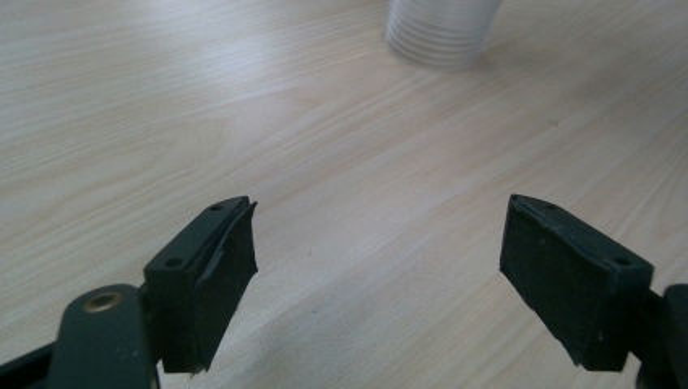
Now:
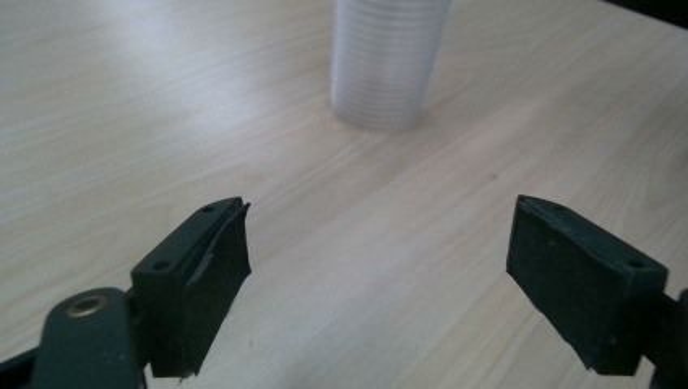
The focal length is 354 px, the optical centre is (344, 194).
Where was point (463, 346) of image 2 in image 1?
hidden
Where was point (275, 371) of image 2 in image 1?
[331, 281]
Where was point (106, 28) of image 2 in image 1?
out of view
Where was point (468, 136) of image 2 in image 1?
[528, 82]
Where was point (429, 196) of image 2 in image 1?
[487, 135]
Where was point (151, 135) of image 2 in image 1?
[203, 53]
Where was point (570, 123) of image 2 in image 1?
[638, 78]
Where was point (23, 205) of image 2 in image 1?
[80, 107]
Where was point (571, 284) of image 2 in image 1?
on the gripper
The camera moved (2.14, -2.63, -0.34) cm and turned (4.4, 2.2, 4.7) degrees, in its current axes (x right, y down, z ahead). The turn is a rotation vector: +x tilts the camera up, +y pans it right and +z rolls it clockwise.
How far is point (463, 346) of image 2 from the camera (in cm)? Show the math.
Match in image 1: hidden, so can't triangulate
Estimated depth ~ 15.9 cm
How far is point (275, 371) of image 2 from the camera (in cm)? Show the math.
Match in image 1: (331, 281)
Lens distortion: small
Corrected for the turn = (331, 281) rotated by (-4.4, -2.2, -4.7) degrees = (325, 312)
Parallax in y = 312 - 371 = -59 px
Pixels from centre = 312 - 194 = 118 px
Depth = (focal length * move down - pixels from centre * move ahead) / parallax = (354 * (-2.63) - 118 * (-0.34)) / (-59) = (-931.02 - (-40.12)) / (-59) = -890.9 / (-59) = 15.1 cm
